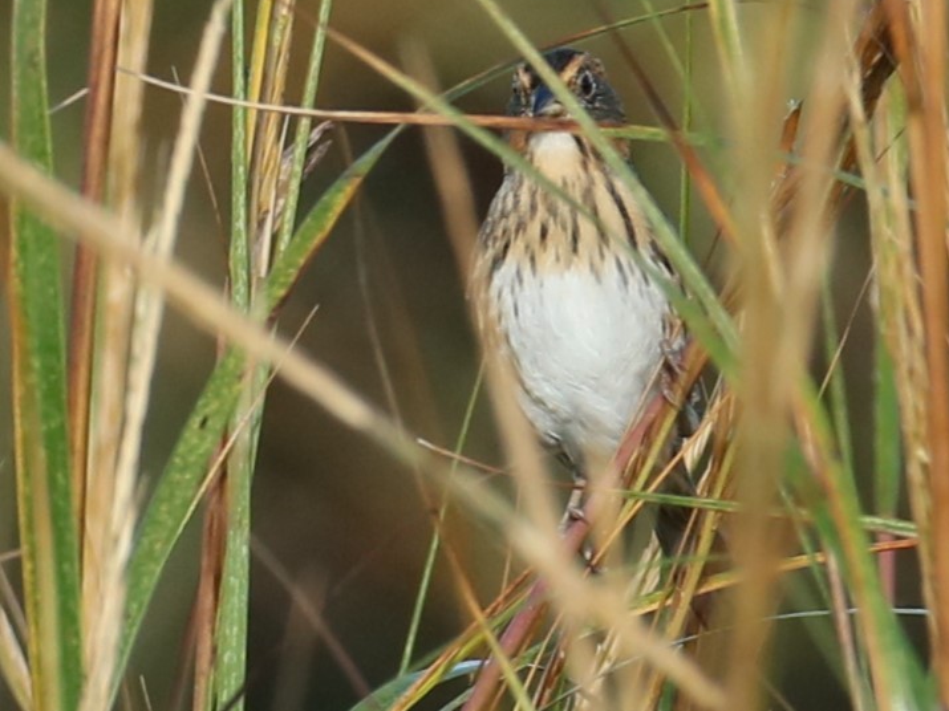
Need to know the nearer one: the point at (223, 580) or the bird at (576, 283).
point at (223, 580)
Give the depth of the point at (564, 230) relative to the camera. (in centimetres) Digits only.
74.6
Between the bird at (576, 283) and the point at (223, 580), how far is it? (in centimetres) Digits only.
24.3
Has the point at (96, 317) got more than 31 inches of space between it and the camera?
nope
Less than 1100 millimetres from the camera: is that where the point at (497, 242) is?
yep
